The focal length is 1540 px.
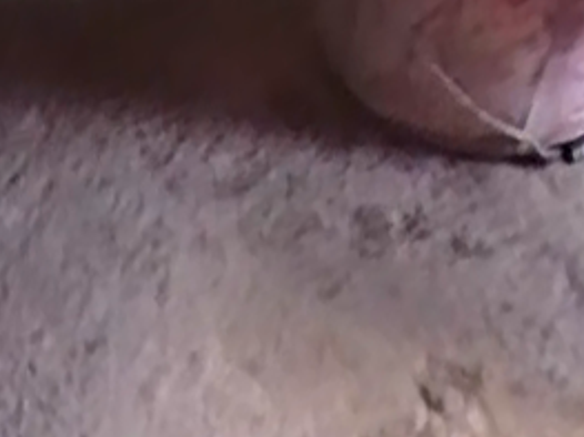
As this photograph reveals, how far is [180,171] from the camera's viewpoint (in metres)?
0.963

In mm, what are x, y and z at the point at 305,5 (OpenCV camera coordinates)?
(10, -159, 1149)

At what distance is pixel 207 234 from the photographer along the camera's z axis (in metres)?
0.930

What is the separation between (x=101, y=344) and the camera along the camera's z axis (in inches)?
33.88

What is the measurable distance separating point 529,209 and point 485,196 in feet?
0.092

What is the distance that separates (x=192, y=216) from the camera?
3.075 feet

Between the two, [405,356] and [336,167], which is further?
[336,167]

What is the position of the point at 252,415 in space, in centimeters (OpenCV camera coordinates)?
(-2.2, 10.6, 84.5)

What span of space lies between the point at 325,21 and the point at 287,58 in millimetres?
51

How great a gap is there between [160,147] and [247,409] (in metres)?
0.209

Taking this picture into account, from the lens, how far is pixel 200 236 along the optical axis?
92.8 cm

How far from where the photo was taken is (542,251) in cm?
95.5

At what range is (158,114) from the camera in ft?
3.339

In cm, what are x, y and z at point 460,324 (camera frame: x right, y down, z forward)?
(9.7, 6.1, 91.6)

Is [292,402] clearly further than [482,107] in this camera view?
No

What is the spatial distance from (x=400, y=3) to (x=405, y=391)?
22.8 cm

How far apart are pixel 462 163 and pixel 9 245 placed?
29.2 cm

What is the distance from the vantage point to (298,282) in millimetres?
919

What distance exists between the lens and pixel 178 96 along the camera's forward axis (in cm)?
104.6

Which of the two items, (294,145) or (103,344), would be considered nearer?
(103,344)

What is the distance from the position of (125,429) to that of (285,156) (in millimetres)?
241
